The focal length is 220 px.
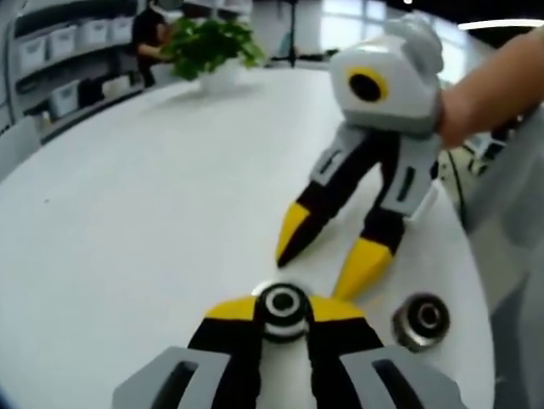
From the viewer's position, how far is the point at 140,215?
208 millimetres

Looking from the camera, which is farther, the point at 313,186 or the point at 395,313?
the point at 313,186

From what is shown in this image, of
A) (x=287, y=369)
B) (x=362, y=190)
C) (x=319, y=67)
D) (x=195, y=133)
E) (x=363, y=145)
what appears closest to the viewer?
(x=287, y=369)

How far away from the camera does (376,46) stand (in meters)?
0.096

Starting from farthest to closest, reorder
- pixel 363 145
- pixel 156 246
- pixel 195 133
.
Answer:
pixel 195 133 → pixel 156 246 → pixel 363 145

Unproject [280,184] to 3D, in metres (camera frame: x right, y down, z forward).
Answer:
(0.010, -0.023, 0.252)

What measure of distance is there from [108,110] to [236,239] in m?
0.997

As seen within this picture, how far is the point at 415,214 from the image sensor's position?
0.109 meters

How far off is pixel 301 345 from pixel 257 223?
11.5 centimetres

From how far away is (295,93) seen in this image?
0.678 m

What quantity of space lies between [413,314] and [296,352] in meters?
0.077

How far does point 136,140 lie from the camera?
385mm

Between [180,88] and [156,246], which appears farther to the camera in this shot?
[180,88]

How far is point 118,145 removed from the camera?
37.1cm

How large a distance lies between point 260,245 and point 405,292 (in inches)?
4.93

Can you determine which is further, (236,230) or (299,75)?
(299,75)

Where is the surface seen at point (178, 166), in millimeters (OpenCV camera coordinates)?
(-132, -52, 289)

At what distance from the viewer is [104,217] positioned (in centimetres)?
20.4

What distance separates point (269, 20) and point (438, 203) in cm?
512.5

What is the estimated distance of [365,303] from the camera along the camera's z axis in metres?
0.137

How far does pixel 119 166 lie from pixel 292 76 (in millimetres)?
1085

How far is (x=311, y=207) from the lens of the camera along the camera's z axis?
0.526ft

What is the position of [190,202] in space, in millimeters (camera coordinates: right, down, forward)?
(-88, -1, 226)
